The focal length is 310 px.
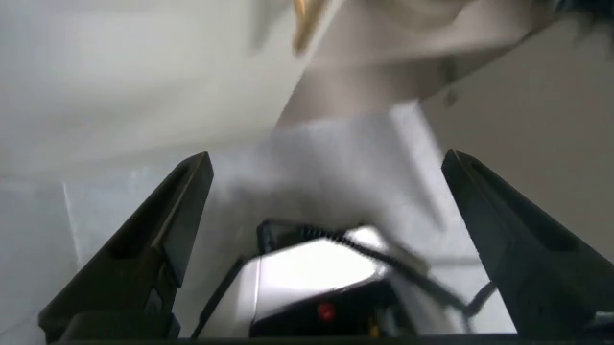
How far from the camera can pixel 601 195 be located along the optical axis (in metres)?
0.453

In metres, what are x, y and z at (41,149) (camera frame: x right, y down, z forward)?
(-0.273, -0.030, 0.326)

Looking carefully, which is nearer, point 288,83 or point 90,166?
point 288,83

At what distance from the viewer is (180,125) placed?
1.215 feet

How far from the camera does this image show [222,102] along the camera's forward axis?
0.332 metres

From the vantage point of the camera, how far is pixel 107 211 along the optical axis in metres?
0.654

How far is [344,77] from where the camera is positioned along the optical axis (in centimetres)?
68.6

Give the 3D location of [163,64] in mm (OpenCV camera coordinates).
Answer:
(-99, -82, 223)

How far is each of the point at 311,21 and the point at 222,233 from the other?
0.616 meters

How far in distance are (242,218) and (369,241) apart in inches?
12.29

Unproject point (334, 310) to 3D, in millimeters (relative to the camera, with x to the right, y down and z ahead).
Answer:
(53, 223, 526)

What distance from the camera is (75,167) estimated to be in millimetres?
426

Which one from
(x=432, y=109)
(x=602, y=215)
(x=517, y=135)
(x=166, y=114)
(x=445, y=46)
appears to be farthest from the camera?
(x=432, y=109)

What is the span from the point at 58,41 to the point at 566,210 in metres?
0.675

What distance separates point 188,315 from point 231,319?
0.832ft

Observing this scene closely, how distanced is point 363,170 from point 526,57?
0.424 m

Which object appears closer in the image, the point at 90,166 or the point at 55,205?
the point at 90,166

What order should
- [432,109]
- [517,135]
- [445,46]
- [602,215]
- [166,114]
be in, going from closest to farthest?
1. [166,114]
2. [445,46]
3. [602,215]
4. [517,135]
5. [432,109]

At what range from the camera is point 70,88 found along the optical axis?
0.221 m

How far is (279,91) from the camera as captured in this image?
1.156 ft

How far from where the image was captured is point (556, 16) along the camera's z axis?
1.360 ft

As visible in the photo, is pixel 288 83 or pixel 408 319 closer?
pixel 288 83

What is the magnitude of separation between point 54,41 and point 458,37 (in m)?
0.434
